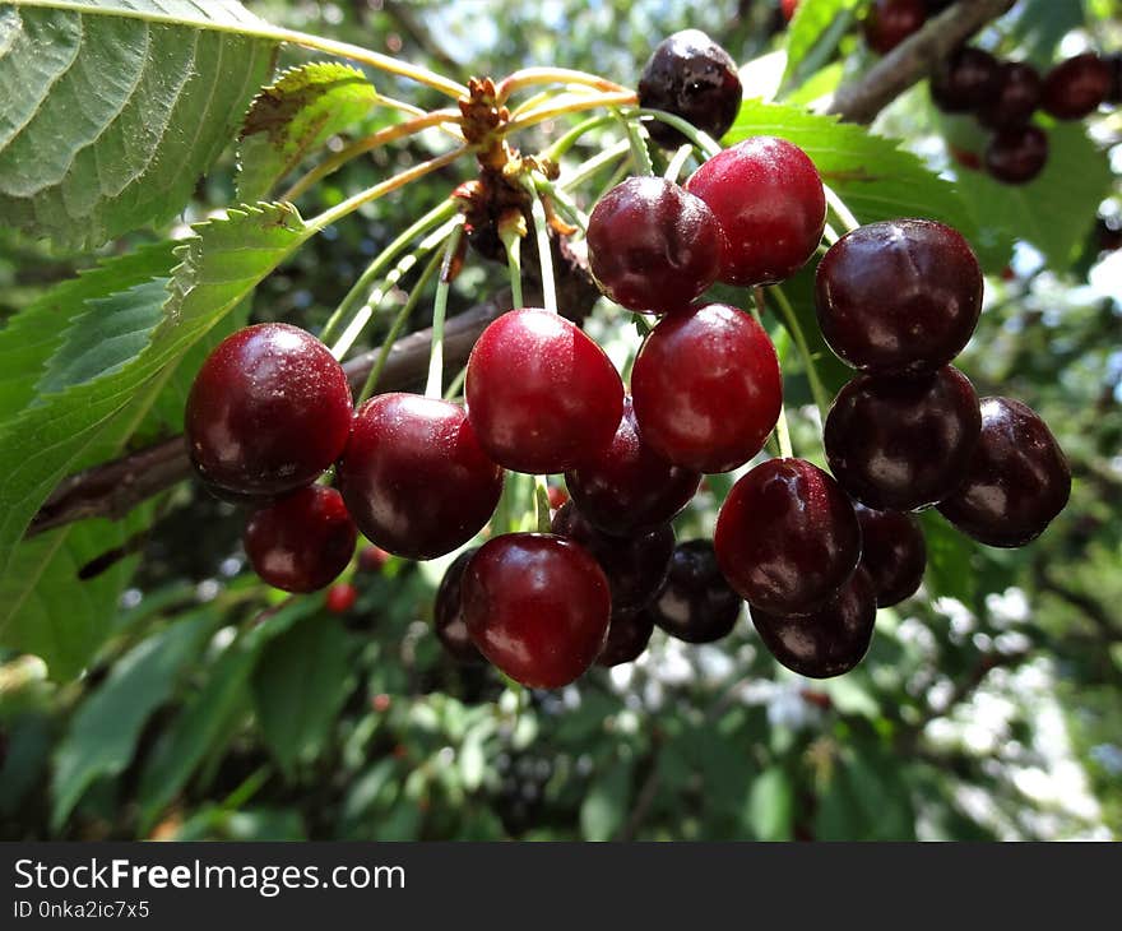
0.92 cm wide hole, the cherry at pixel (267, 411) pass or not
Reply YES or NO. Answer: NO
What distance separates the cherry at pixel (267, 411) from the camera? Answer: Roughly 14.3 cm
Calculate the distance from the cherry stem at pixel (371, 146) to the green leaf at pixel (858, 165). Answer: Roughly 7.5 cm
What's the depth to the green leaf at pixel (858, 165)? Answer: Roughly 19.3 cm
